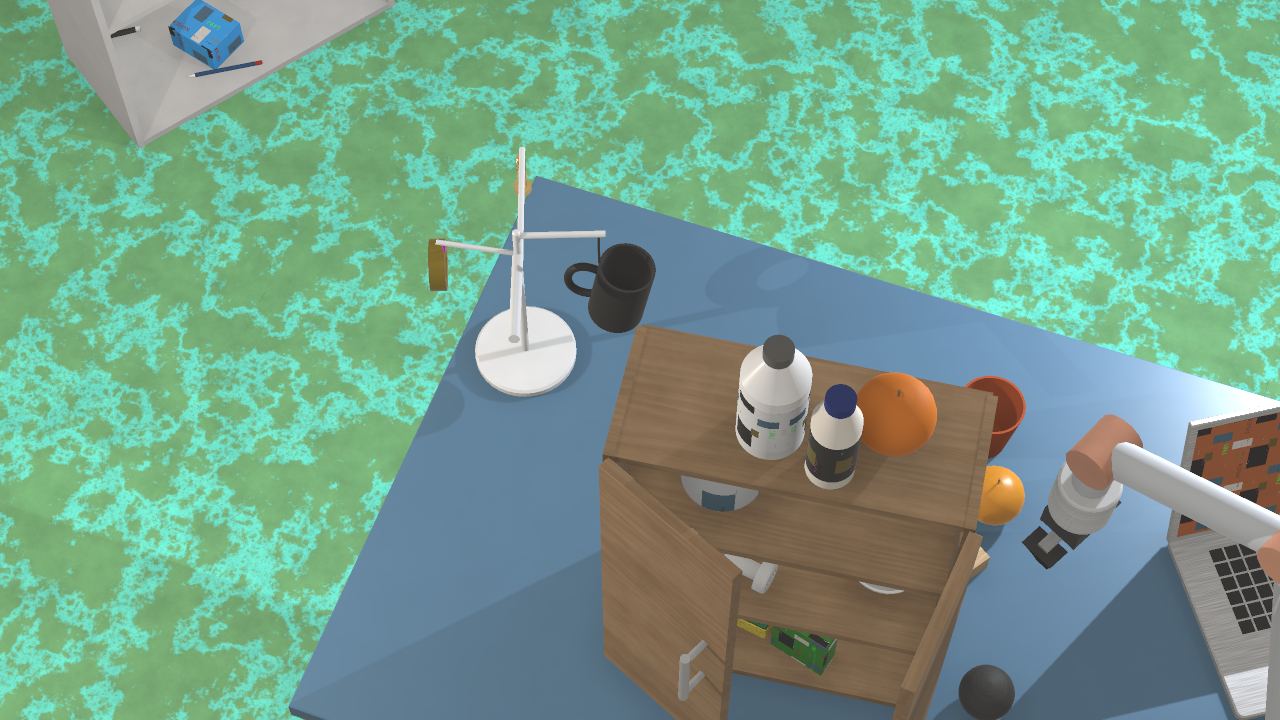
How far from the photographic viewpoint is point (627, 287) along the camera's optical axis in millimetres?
2742

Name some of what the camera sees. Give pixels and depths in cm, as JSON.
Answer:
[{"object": "ball", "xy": [986, 692], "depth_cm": 254.0}, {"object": "bottle", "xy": [773, 399], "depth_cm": 210.8}]

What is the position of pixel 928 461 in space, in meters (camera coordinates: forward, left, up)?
(2.207, -0.285, -0.100)

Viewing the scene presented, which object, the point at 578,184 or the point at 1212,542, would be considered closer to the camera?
the point at 1212,542

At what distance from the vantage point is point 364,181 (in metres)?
3.77

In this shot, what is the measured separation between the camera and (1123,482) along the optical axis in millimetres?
2258

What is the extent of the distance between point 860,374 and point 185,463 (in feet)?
5.13

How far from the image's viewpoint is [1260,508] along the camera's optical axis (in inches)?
85.30

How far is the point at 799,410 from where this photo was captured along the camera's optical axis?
213.6 centimetres

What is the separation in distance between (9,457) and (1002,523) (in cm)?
164.4

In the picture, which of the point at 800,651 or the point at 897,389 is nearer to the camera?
the point at 897,389

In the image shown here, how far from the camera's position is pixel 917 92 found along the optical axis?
12.679 feet

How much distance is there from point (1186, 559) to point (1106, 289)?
1.05 m

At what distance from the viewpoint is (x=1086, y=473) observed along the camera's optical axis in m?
2.28

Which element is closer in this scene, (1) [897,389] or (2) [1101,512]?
(1) [897,389]

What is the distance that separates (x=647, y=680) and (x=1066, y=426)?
2.076ft

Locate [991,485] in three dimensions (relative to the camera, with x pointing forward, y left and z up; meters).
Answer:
(2.666, -0.419, -0.150)

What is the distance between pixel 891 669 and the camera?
2608 mm
